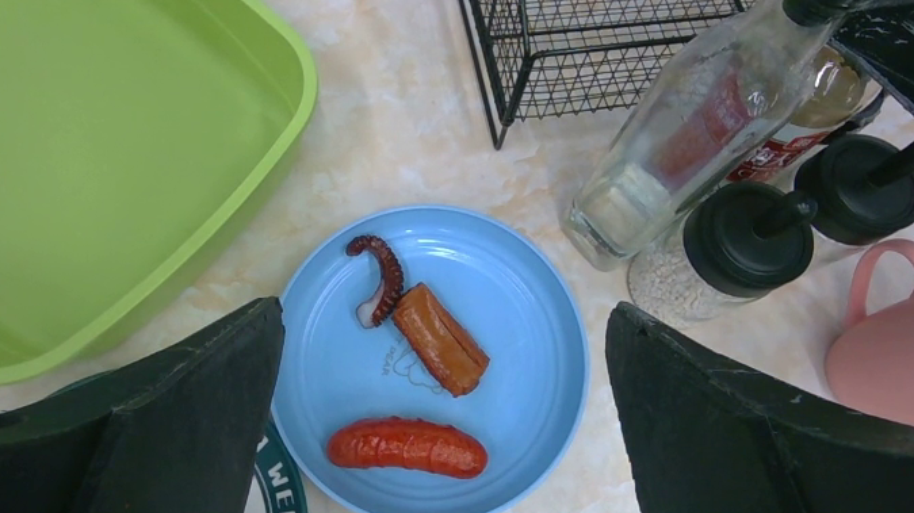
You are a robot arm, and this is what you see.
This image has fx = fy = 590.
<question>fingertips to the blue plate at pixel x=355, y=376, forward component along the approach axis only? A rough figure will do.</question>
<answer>9 cm ahead.</answer>
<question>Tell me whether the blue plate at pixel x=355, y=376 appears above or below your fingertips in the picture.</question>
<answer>In the picture, the blue plate at pixel x=355, y=376 is below the fingertips.</answer>
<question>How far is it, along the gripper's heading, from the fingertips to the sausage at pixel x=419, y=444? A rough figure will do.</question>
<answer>5 cm forward.</answer>
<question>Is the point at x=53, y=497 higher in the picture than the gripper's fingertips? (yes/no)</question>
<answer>No.</answer>
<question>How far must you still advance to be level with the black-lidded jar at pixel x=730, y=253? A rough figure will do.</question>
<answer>Close to 11 cm.</answer>
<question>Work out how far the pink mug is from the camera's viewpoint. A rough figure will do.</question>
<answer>The pink mug sits about 32 cm away.</answer>
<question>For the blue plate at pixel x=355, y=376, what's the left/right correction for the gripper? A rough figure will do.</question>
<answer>Just about 5 cm to the left.</answer>
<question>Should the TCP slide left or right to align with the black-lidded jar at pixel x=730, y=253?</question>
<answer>Right for the black-lidded jar at pixel x=730, y=253.</answer>
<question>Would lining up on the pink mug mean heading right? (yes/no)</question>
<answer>Yes.</answer>
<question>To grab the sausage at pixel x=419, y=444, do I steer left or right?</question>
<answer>That's left.</answer>
